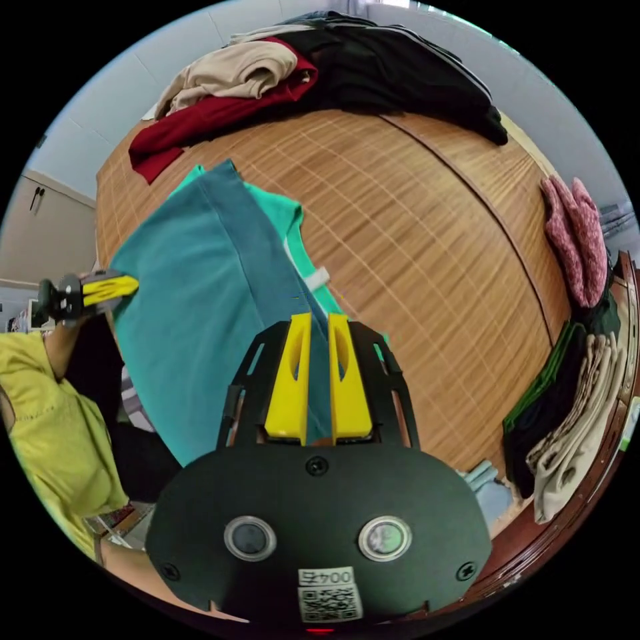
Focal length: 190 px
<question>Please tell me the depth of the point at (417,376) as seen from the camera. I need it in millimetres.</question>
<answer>267 mm.</answer>
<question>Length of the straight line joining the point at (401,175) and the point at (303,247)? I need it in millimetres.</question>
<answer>244 mm.</answer>
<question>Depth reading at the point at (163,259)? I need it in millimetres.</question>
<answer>247 mm.</answer>
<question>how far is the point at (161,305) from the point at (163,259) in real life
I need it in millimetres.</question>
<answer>83 mm.</answer>
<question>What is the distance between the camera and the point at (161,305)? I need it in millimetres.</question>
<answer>250 mm.</answer>
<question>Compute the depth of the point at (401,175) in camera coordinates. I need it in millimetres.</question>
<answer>267 mm.</answer>
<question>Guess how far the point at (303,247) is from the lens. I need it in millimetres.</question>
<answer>273 mm.</answer>
